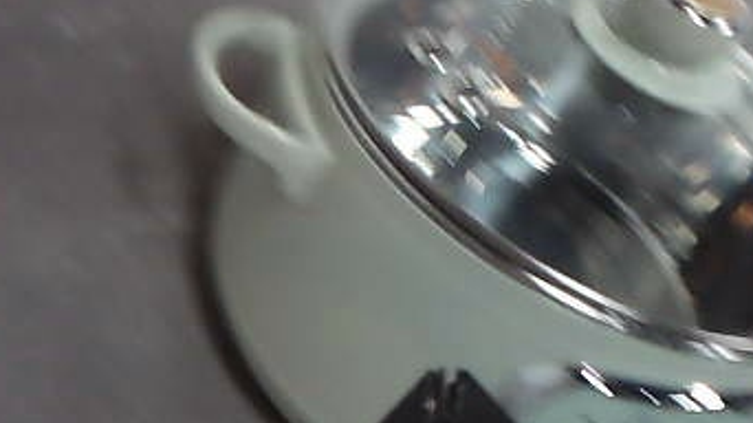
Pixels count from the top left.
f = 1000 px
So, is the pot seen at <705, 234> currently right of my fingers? yes
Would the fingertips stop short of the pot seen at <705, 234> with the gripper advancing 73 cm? no
